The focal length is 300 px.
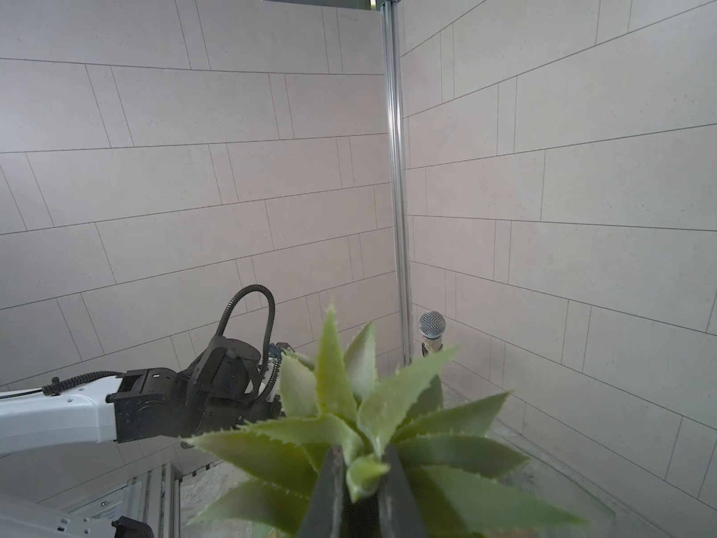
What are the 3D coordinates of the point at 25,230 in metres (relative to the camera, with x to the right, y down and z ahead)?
(-0.601, -0.066, 0.547)

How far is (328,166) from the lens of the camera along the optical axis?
0.800 metres

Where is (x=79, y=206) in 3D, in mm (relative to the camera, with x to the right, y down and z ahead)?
(-529, -110, 578)

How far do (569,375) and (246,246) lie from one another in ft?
2.433

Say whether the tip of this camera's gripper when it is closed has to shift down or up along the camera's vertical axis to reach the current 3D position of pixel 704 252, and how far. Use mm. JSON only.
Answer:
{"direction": "up", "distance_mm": 75}

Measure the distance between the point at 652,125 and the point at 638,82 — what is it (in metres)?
0.056

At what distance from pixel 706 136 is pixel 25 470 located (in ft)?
4.092

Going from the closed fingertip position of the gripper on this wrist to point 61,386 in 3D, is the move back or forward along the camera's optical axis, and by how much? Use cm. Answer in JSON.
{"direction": "forward", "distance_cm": 26.1}

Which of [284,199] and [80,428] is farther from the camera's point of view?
[284,199]

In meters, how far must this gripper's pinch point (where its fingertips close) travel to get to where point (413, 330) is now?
0.943

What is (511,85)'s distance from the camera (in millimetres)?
559

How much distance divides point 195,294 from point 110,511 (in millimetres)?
465

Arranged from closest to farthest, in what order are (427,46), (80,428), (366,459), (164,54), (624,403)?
1. (366,459)
2. (80,428)
3. (624,403)
4. (164,54)
5. (427,46)

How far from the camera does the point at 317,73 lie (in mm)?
746

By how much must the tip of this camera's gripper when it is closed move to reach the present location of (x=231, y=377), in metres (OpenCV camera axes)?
(-0.173, 0.082, 0.310)

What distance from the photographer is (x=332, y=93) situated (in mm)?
773

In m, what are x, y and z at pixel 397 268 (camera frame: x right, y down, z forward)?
(0.122, 0.001, 0.957)

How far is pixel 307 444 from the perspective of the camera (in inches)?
3.31

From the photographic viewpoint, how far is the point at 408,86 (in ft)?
2.561

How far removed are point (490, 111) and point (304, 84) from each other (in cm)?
42.6

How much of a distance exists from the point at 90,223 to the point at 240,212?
0.909 feet

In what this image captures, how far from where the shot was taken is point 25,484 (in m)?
0.601

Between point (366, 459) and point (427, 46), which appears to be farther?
point (427, 46)

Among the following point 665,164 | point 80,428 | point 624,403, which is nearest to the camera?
point 80,428

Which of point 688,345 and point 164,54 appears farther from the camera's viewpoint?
point 164,54

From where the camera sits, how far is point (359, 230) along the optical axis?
0.876m

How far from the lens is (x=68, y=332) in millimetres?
598
